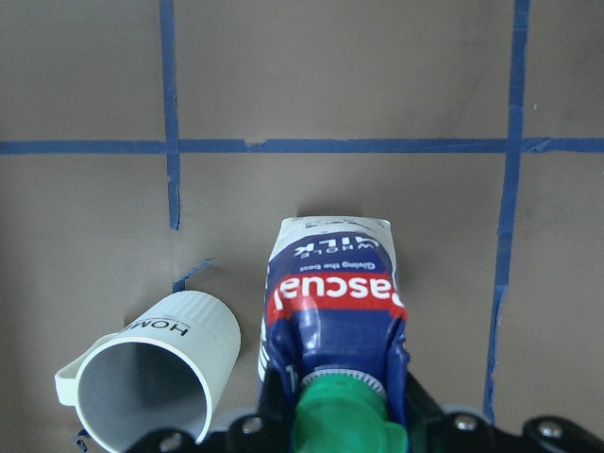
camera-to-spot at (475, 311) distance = 12.9 inches
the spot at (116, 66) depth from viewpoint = 12.6 inches
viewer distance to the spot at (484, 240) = 12.5 inches
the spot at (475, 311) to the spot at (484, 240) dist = 2.2 inches
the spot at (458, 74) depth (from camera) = 11.8 inches
